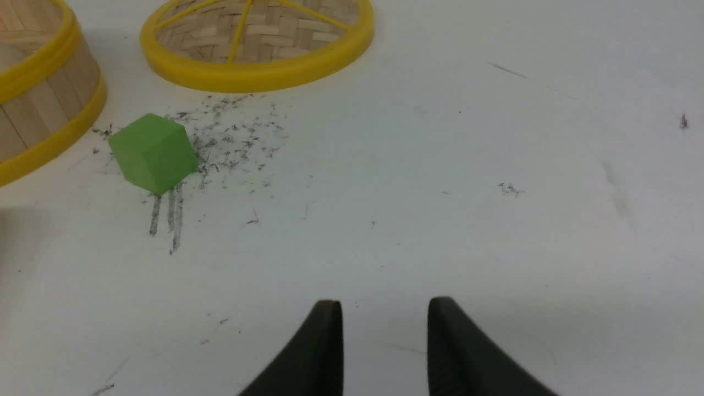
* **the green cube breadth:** 49mm
